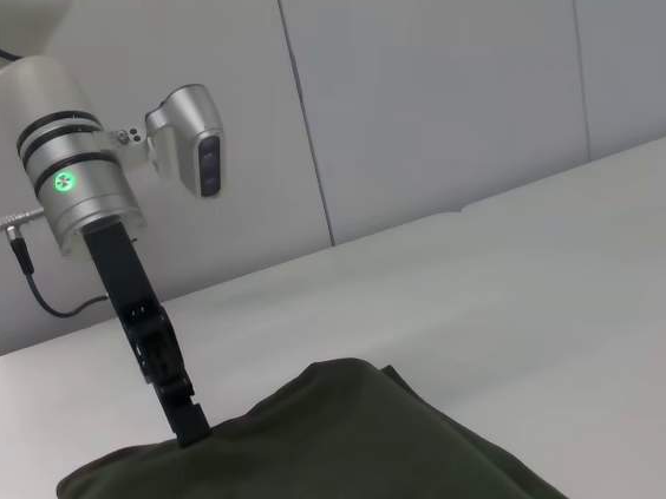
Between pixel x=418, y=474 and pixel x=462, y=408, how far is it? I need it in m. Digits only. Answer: 0.074
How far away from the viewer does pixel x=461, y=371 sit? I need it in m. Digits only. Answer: 0.496
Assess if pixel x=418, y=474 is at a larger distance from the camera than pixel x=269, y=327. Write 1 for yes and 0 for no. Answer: 0
